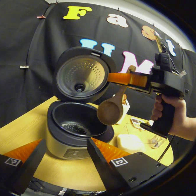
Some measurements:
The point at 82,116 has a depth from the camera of sixteen inches.
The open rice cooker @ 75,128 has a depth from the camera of fifteen inches.
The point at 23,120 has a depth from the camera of thirteen inches.
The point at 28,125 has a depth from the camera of thirteen inches.
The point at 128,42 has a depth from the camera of thirty inches.
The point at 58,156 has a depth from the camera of nine inches.
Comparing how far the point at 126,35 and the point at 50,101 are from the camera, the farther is the point at 126,35.
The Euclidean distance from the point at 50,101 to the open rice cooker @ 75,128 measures fourteen inches.
